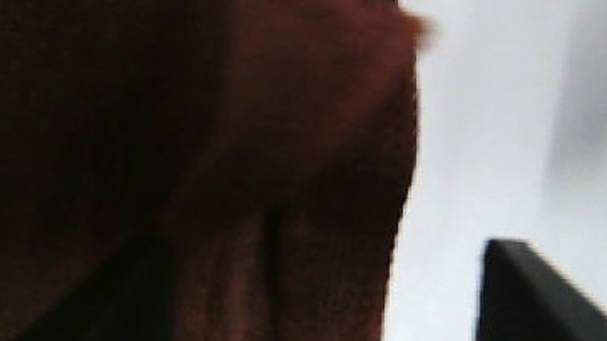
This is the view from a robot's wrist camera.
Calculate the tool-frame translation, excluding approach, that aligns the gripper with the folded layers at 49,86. left 4.2 centimeters, up 2.8 centimeters
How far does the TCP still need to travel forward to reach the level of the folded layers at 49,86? approximately 1.6 centimeters
